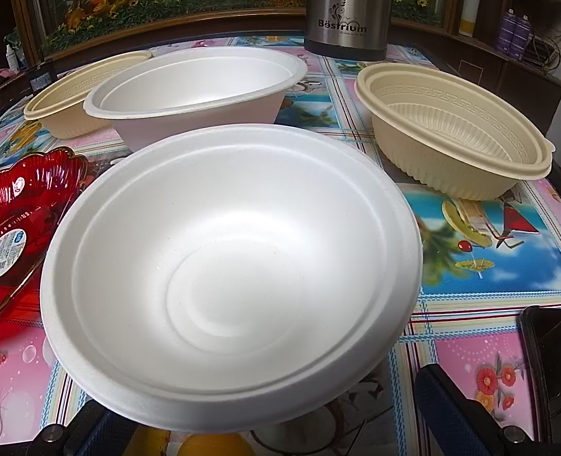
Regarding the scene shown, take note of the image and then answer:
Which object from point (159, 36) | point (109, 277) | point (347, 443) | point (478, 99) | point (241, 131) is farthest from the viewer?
point (159, 36)

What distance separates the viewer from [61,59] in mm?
1000

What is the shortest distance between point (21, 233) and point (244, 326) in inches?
6.82

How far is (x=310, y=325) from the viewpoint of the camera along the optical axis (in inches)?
4.67

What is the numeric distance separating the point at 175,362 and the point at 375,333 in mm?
74

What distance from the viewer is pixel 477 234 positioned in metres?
0.161

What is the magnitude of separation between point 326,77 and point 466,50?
1.129 m

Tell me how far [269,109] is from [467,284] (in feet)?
0.465

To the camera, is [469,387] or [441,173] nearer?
[469,387]

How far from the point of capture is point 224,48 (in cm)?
24.2

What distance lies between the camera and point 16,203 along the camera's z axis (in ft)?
0.586

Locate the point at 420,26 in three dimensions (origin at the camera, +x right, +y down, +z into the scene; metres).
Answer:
(0.542, -0.828, 0.984)

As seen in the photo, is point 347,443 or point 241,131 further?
point 241,131

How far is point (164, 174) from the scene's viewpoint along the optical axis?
13.7cm

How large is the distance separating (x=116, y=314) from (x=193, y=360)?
0.035 m

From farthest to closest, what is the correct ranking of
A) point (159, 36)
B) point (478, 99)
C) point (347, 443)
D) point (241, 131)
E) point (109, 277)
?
point (159, 36) > point (478, 99) > point (241, 131) > point (109, 277) > point (347, 443)

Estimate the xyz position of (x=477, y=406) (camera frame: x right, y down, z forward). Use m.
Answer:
(0.058, 0.050, 0.068)

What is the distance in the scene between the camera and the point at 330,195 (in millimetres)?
131

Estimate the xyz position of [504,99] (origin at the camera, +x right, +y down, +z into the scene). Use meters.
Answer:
(0.932, -0.591, 1.017)

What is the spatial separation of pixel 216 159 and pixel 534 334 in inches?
6.95

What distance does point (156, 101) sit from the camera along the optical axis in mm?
233

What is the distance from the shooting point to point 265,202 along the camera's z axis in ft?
0.486

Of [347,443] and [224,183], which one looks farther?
[224,183]
